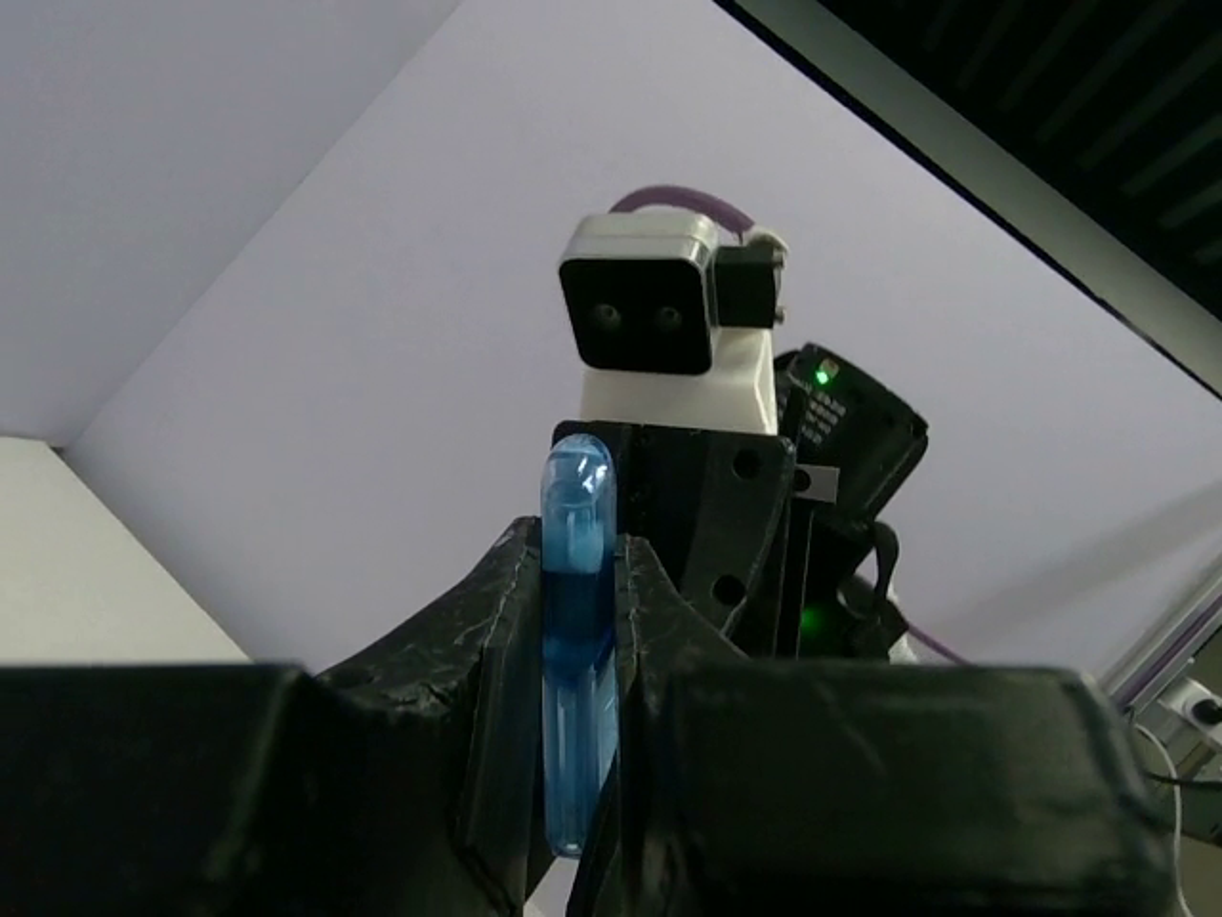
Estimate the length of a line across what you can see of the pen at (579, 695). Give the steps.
Real size: about 7.3 cm
Endpoints: (577, 434), (581, 852)
Size in the image = sqrt((581 - 577)^2 + (852 - 434)^2) = 418 px
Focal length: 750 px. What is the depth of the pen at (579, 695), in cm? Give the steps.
Distance from the camera = focal length * real size / size in the image = 750 * 7.3 / 418 = 13.1 cm
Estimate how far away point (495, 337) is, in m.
0.821
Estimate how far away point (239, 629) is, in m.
0.830
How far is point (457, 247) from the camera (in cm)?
83.2
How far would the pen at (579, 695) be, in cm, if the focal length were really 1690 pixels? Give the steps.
Distance from the camera = focal length * real size / size in the image = 1690 * 7.3 / 418 = 29.5 cm
